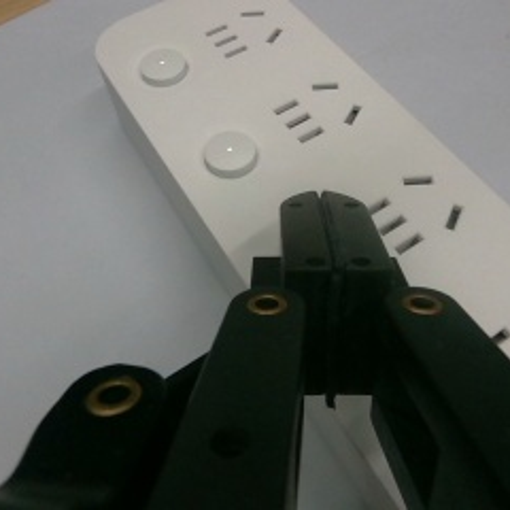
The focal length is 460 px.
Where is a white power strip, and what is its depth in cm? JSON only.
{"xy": [260, 122], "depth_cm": 13.4}
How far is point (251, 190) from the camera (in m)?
0.123
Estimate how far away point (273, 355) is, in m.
0.064
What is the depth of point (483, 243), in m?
0.114
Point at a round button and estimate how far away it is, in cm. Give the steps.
Location: (162, 66)
Edges: (141, 68), (188, 68)
Apparent span = 188 − 141 = 47 px
Real span ≈ 1.5 cm
Distance from the camera = focal length × real span ÷ apparent span = 460 × 1.5 ÷ 47 = 14.7 cm
